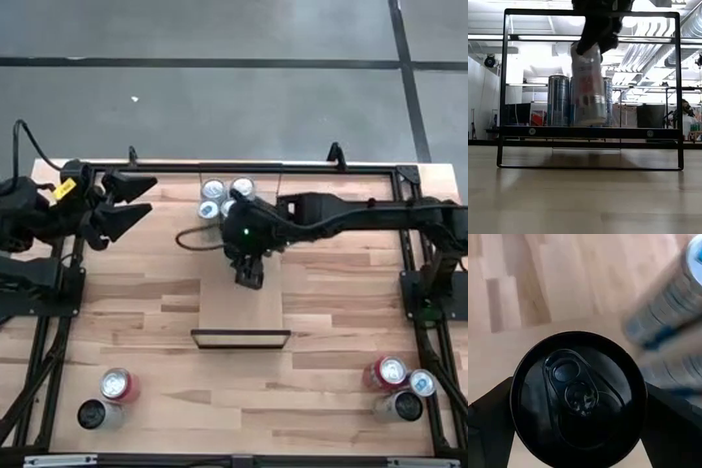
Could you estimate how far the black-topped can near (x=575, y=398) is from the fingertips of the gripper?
22 mm
